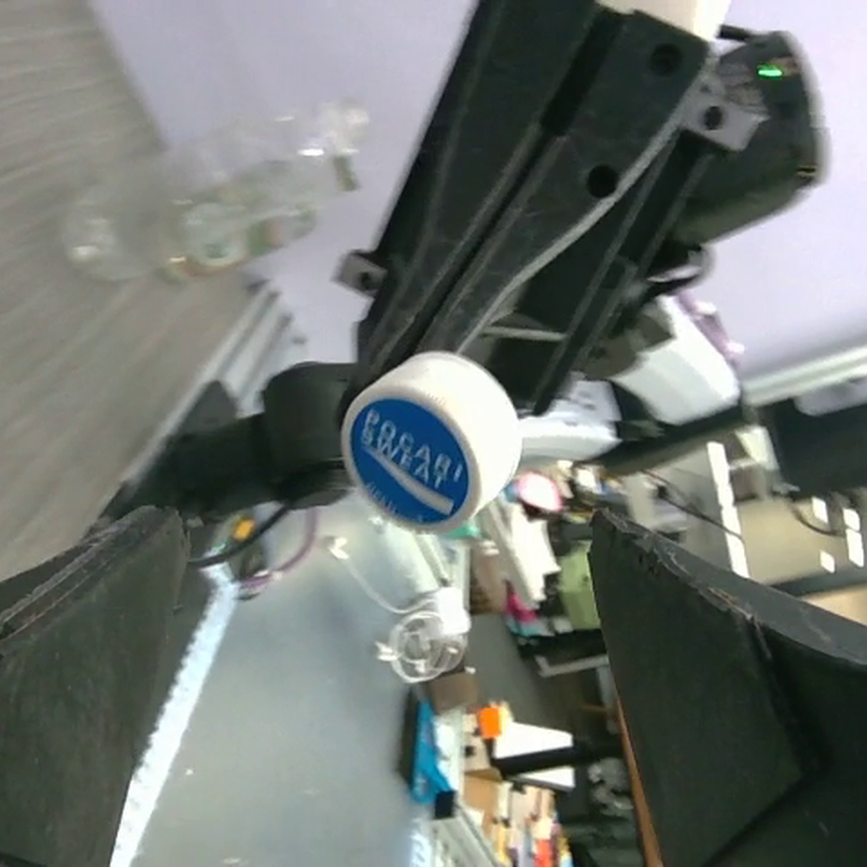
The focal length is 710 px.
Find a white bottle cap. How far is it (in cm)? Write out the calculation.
Location: (430, 438)
Edges: (371, 498), (496, 380)
Size in pixels = √((496 − 371)² + (498 − 380)²) = 172 px
Real size ≈ 3.1 cm
Distance = focal length × real size / size in pixels = 710 × 3.1 / 172 = 12.8 cm
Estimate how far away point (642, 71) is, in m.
0.164
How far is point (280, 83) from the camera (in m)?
0.639
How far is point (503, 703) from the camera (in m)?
4.133
